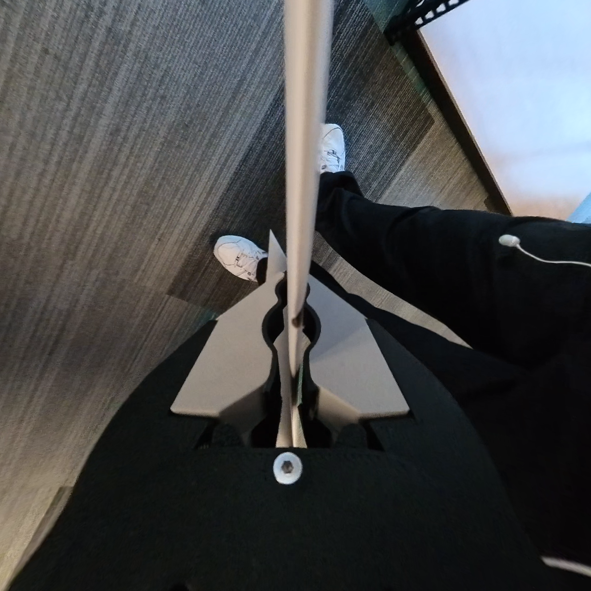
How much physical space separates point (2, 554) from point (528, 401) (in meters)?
1.865

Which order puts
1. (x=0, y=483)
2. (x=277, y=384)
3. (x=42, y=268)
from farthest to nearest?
(x=0, y=483) → (x=42, y=268) → (x=277, y=384)

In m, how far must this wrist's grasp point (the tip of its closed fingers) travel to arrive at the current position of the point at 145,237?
0.670

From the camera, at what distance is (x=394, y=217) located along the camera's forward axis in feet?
1.410

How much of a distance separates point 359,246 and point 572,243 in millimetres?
284

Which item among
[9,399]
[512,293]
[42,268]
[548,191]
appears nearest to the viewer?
[512,293]

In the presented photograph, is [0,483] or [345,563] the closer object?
[345,563]

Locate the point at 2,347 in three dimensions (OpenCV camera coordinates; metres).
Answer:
(-0.785, 0.141, 0.665)

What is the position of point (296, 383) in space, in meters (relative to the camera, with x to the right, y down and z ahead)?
(0.000, 0.040, 0.111)

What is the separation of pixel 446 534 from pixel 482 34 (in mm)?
1059

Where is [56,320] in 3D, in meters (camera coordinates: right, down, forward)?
(-0.658, 0.070, 0.682)

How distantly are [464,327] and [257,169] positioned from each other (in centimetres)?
62.8

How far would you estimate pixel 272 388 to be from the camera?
73 mm

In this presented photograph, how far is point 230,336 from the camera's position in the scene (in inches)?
3.46

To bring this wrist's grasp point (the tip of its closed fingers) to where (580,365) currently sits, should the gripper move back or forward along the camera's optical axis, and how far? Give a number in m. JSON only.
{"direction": "forward", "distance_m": 0.024}

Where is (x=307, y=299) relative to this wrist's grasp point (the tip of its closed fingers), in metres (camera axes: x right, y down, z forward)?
(0.006, 0.016, -0.045)

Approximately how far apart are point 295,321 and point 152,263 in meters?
0.741

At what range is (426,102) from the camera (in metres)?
0.775

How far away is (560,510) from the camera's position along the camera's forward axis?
144mm

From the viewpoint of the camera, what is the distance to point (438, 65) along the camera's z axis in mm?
650

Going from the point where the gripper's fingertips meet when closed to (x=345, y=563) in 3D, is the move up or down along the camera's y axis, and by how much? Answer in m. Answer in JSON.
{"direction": "down", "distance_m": 0.057}

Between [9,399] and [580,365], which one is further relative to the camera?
[9,399]

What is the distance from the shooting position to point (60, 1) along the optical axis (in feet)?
1.473

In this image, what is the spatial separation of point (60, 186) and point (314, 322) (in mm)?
756

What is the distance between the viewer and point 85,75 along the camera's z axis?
50.0 cm

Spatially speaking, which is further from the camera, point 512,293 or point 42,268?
point 42,268

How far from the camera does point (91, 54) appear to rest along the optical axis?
491mm
